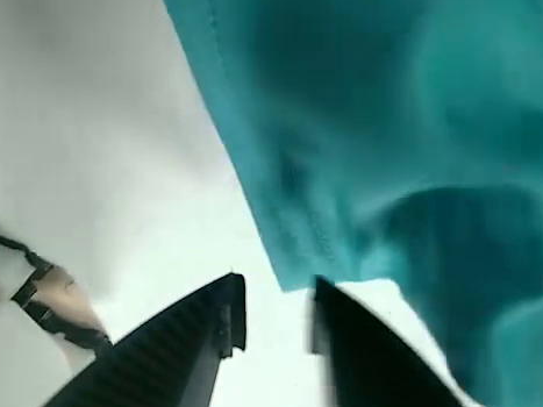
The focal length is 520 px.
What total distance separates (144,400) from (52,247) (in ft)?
0.38

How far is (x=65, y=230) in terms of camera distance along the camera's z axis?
0.18 meters

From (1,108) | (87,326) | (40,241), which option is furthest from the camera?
(87,326)

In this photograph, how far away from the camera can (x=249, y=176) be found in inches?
5.40

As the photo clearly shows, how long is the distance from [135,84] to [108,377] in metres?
0.07

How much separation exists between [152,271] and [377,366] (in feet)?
0.33

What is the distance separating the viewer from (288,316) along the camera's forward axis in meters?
0.17

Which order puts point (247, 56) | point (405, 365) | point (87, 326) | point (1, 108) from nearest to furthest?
point (405, 365) < point (247, 56) < point (1, 108) < point (87, 326)

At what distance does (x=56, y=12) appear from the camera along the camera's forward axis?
0.13 metres

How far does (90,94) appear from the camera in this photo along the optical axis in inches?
5.61

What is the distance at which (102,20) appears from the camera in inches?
5.04

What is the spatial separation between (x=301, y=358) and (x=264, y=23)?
4.33 inches

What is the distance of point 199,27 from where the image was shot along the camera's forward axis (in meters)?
0.12

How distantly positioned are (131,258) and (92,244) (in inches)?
0.61

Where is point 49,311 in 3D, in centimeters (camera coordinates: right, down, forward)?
(-9.6, 4.6, 22.6)

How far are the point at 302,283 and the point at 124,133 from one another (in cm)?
6.5

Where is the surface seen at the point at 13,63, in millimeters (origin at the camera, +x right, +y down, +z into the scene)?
(-71, -38, 146)

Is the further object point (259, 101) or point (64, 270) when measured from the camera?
point (64, 270)

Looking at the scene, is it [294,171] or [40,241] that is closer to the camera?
[294,171]

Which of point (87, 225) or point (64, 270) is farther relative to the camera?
point (64, 270)

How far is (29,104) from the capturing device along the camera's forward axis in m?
0.15

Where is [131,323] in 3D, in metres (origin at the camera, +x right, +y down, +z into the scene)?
(-0.054, 0.046, 0.201)

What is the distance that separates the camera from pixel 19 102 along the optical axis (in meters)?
0.15
